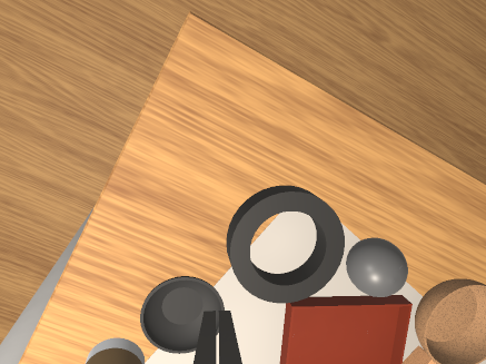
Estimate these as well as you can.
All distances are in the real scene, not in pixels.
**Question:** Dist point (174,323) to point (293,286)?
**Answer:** About 12.6 cm

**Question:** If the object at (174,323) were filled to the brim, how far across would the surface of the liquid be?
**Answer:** About 7.5 cm

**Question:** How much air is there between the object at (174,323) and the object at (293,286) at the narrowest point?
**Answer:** About 2.3 cm

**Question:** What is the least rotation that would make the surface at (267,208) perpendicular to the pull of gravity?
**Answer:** About 0°

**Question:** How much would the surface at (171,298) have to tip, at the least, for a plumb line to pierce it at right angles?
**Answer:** About 2°

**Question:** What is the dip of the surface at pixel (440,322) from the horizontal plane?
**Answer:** About 0°

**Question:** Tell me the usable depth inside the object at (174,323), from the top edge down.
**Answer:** About 1.7 cm

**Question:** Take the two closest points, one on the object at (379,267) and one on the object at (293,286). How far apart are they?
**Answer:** About 0.7 cm

